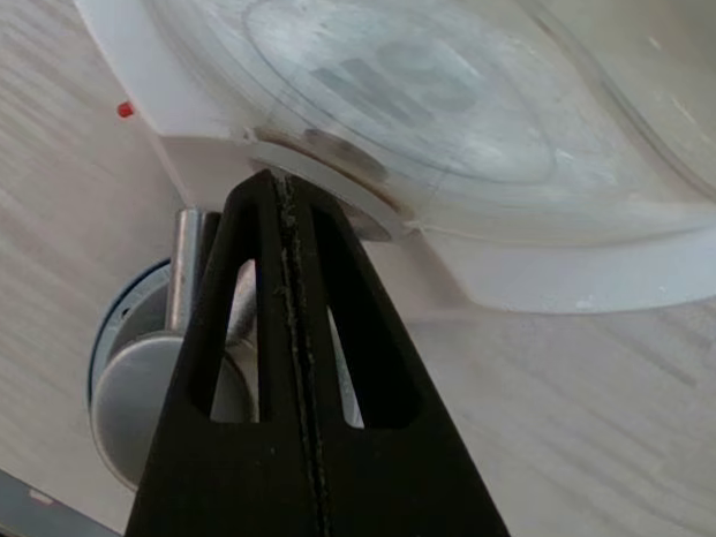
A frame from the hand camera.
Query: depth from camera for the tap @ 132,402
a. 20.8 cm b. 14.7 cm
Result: a
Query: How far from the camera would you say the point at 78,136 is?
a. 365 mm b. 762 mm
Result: a
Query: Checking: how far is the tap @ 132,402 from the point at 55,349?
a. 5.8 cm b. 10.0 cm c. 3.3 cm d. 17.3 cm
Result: d
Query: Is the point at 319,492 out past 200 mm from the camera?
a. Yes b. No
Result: b
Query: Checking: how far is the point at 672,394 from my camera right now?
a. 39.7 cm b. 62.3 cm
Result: a
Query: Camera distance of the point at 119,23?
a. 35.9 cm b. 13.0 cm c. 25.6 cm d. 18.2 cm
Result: b
